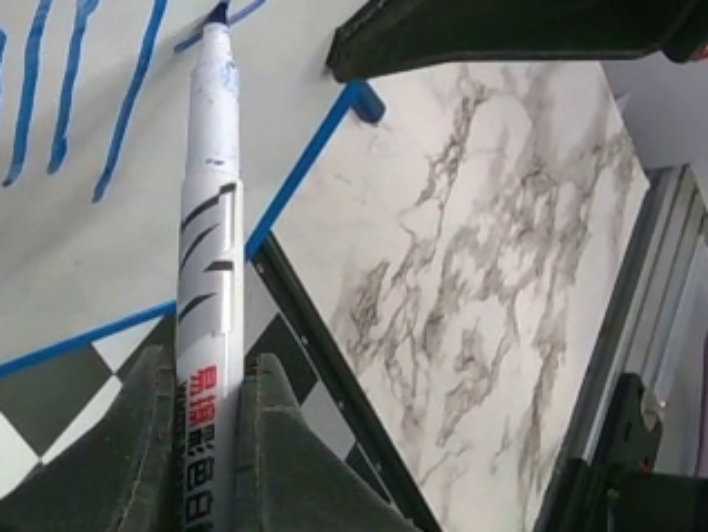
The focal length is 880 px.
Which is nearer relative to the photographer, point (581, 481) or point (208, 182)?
point (208, 182)

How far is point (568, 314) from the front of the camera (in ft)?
1.911

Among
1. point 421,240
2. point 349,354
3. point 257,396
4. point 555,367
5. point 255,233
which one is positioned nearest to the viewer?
point 257,396

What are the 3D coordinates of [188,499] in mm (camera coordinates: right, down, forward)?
(-18, 25, 92)

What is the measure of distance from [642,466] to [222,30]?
22.20 inches

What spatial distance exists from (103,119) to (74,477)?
8.6cm

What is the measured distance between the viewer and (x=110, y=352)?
26.6 centimetres

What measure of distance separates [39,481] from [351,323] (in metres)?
0.316

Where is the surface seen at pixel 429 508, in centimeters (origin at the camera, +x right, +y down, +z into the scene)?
(3.3, 10.9, 40.1)

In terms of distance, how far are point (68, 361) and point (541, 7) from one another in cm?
16.2

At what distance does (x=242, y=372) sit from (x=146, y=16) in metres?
0.060

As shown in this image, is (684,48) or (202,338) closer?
(202,338)

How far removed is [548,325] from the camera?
0.558m

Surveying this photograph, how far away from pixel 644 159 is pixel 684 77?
9.4 cm

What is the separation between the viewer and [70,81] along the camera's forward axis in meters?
0.140

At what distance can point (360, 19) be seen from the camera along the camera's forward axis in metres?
0.180

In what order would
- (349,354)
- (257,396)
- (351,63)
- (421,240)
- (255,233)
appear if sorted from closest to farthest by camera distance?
(257,396)
(351,63)
(255,233)
(349,354)
(421,240)

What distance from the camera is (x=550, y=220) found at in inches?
22.38

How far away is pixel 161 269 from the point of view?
0.737 ft

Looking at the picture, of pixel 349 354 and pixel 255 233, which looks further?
pixel 349 354

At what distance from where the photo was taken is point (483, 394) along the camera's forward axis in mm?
490

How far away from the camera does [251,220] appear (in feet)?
0.768

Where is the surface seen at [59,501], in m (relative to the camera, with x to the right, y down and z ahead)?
(-0.027, 0.022, 0.077)
